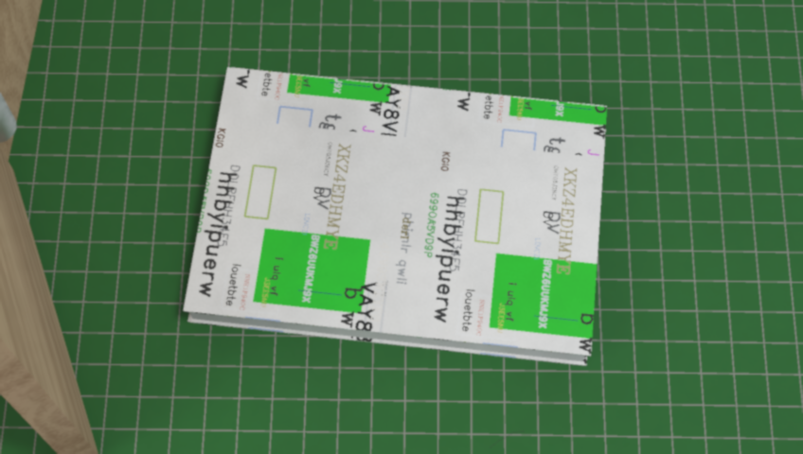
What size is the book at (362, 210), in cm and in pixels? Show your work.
True size ≈ 19.0 cm
Edges: (205, 193), (597, 236)
Size in the image = √((597 − 205)² + (236 − 193)²) = 394 px
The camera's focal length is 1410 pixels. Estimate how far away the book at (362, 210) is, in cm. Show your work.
Distance from the camera = focal length × true size / size in the image = 1410 × 19.0 / 394 = 68.0 cm
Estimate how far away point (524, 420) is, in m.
0.658
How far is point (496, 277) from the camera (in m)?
0.667
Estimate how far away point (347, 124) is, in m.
0.697
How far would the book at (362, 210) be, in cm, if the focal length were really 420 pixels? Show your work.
Distance from the camera = focal length × true size / size in the image = 420 × 19.0 / 394 = 20.3 cm
